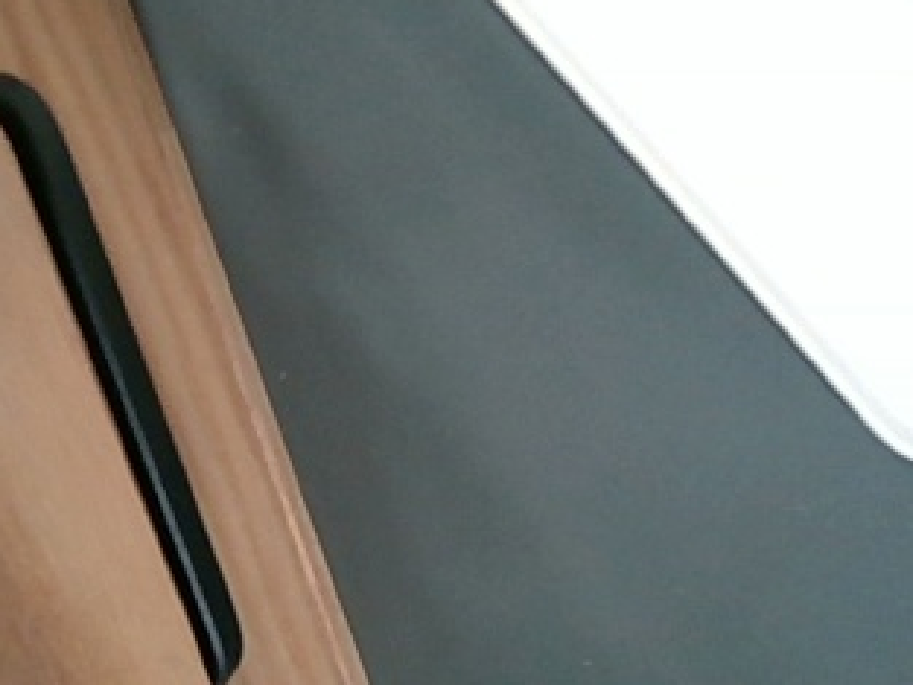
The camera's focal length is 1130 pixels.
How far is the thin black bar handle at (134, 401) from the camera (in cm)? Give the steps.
Physical span: about 15.6 cm
Edges: (10, 75), (235, 666)
Span in pixels = sqrt((235 - 10)^2 + (666 - 75)^2) = 632 px
Distance from the camera = focal length * physical span / span in pixels = 1130 * 15.6 / 632 = 27.9 cm
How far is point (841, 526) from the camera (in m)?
0.358
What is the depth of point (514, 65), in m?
0.343
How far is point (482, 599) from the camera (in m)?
0.410
